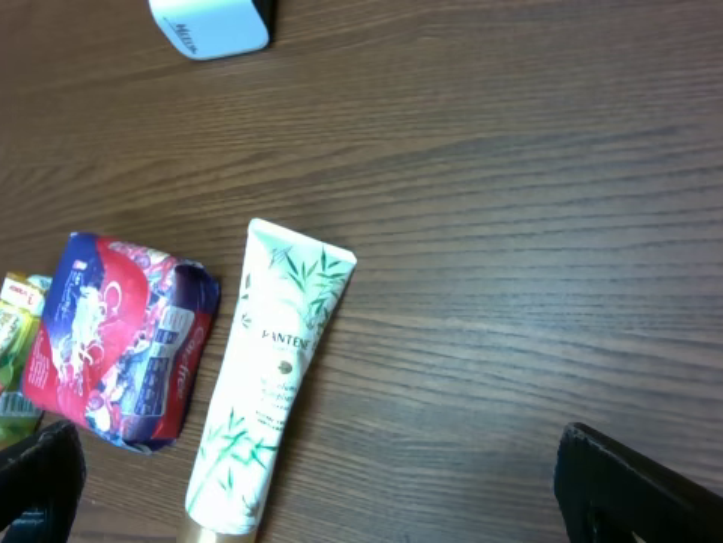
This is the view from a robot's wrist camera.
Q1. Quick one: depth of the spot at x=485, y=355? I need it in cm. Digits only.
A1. 29.9

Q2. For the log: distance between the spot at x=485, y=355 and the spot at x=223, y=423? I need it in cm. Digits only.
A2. 16.0

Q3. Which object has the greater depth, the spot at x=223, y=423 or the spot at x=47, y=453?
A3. spot at x=223, y=423

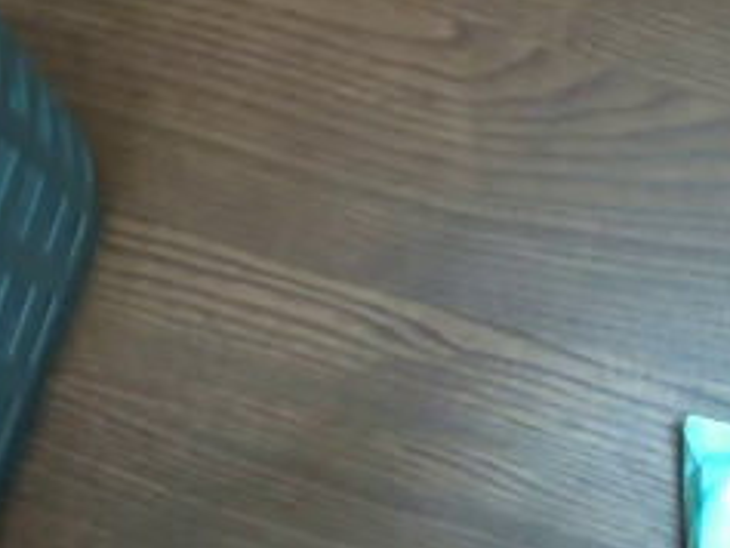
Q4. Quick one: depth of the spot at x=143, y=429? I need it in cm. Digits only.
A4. 41.6

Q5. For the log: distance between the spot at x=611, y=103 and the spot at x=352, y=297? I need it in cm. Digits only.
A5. 13.6

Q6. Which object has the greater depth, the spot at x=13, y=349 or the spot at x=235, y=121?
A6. spot at x=235, y=121

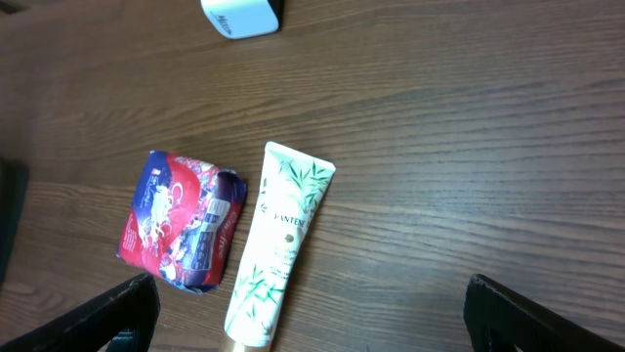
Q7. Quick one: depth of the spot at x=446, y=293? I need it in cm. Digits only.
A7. 27.2

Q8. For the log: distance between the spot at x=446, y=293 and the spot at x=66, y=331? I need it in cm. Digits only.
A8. 27.7

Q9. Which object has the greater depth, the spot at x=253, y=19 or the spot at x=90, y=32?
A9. spot at x=90, y=32

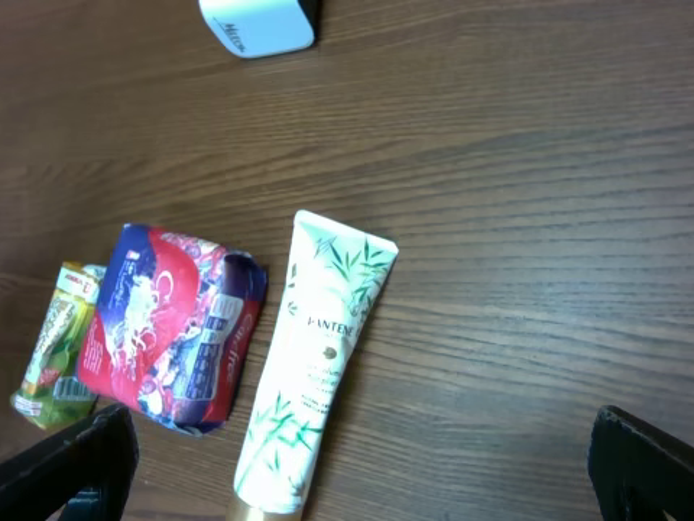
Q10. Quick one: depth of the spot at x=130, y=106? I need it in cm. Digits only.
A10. 48.9

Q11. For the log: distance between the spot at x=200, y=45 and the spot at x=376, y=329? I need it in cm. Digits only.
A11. 33.9

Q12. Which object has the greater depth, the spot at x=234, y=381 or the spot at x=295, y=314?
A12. spot at x=234, y=381

